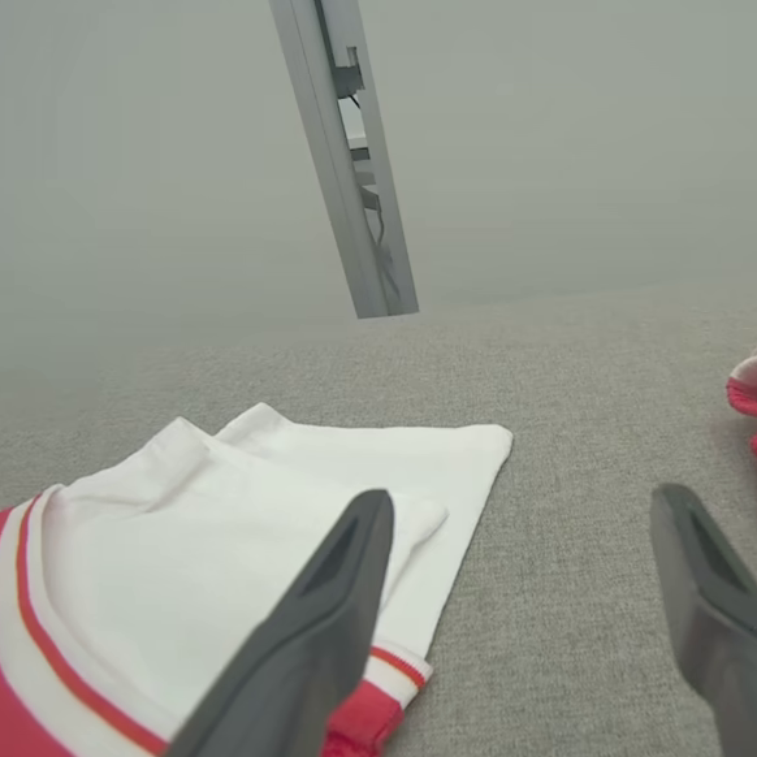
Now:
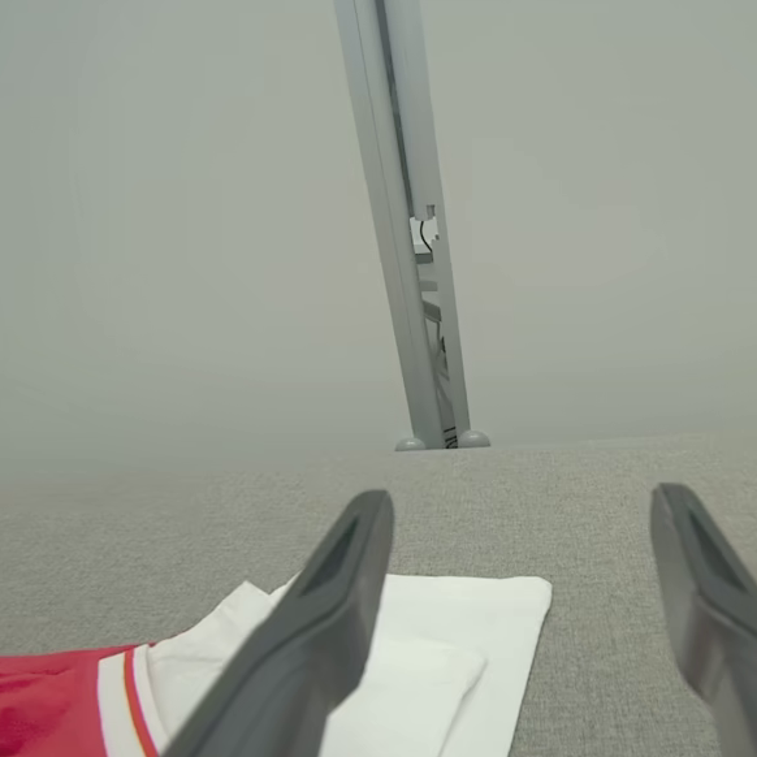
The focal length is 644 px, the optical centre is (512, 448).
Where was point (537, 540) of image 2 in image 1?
[476, 388]
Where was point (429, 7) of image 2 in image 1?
out of view
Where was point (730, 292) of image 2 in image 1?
[691, 141]
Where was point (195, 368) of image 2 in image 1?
[111, 258]
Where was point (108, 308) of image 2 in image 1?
[4, 194]
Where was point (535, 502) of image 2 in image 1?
[475, 354]
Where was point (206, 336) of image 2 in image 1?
[118, 219]
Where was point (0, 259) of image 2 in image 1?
out of view
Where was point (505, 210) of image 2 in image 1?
[438, 52]
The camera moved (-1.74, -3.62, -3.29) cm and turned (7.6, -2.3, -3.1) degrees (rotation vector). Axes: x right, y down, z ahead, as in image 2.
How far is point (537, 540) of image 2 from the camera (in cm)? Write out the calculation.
In image 1: (476, 388)
Lens distortion: small
Corrected for the turn = (476, 388) rotated by (-7.6, 2.3, 3.1) degrees = (503, 472)
Disparity in y = 472 - 540 = -68 px
Pixels from centre = 472 - 448 = 24 px
Depth = (focal length * move down - pixels from centre * move ahead) / disparity = (644 * (-3.62) - 24 * (-3.29)) / (-68) = (-2331.28 - (-78.96)) / (-68) = -2252.32 / (-68) = 33.1 cm
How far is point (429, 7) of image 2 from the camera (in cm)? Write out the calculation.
In image 1: out of view, so can't triangulate
Estimated depth ≈ 56.6 cm
